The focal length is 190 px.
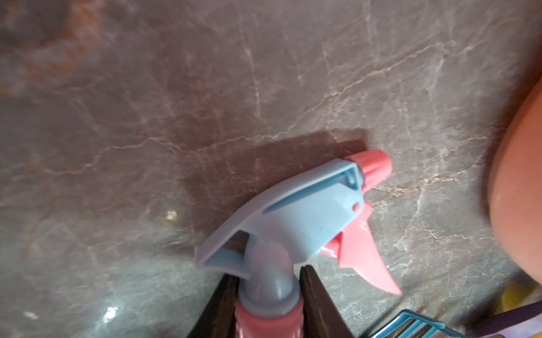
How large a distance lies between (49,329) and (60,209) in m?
0.068

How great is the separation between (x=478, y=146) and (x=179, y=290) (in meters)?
0.176

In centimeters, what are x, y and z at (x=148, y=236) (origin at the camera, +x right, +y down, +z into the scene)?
(-5.4, 2.8, 8.4)

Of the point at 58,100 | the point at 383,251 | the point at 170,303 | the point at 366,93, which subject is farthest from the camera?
the point at 383,251

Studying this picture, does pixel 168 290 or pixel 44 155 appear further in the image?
pixel 168 290

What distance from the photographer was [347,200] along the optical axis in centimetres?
7.9

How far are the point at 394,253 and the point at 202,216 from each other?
0.122 metres

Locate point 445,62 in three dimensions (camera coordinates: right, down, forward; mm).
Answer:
(74, -43, 81)

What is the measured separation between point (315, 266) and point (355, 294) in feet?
0.153

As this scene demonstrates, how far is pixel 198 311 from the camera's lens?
109 mm

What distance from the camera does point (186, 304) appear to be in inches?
4.13

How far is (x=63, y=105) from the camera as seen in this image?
0.195 ft

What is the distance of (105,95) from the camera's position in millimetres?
60

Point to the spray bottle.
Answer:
(293, 216)

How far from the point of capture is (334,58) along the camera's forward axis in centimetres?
7.2

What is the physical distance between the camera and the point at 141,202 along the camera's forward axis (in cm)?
7.7

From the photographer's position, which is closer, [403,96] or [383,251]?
[403,96]

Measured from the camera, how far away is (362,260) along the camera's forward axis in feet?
0.331
